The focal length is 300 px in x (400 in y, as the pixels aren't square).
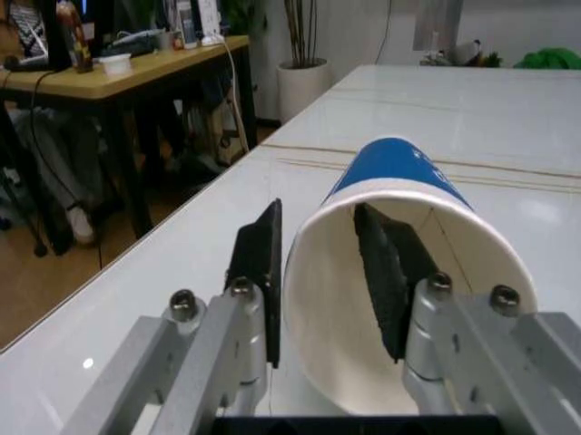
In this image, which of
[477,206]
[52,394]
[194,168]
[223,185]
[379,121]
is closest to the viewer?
[52,394]

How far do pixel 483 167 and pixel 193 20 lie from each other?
1327mm

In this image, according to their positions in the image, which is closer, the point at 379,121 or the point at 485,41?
the point at 379,121

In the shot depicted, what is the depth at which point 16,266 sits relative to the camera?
168.0 cm

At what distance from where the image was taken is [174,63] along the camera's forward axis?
1.108m

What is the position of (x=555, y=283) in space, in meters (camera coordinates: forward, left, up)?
(0.177, -0.163, -0.028)

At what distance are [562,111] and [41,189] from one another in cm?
207.3

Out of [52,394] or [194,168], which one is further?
[194,168]

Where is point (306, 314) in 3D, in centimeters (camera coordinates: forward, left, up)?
(12.8, -0.8, -3.1)

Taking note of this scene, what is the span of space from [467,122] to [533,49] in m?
1.965

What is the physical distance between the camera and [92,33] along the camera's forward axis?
129.4cm

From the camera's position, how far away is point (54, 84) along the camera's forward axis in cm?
100.2

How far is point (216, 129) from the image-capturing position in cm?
209.3

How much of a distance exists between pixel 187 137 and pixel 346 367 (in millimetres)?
2170

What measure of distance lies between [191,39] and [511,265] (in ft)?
4.689

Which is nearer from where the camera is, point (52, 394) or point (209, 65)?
point (52, 394)

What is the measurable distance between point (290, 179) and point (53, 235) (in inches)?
74.76

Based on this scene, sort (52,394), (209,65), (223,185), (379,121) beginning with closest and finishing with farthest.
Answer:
(52,394) < (223,185) < (379,121) < (209,65)

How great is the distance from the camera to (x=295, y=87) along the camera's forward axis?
6.869ft

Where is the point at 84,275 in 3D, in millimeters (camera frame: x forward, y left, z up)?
(1558, 1071, -217)

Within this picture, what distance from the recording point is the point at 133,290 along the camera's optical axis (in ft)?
0.685

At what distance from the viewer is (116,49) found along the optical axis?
125.3 centimetres

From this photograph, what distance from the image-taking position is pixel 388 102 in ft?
1.468
